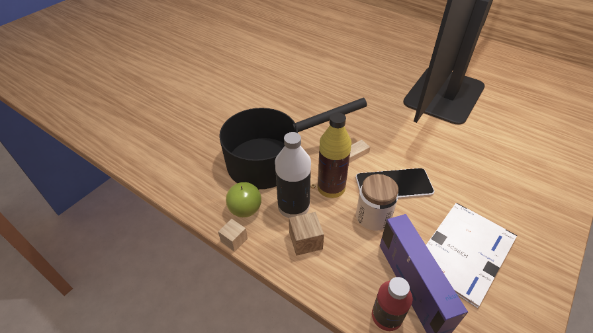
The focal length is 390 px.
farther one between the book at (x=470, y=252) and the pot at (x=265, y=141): pot
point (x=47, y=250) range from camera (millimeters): 1777
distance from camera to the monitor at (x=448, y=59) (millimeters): 875
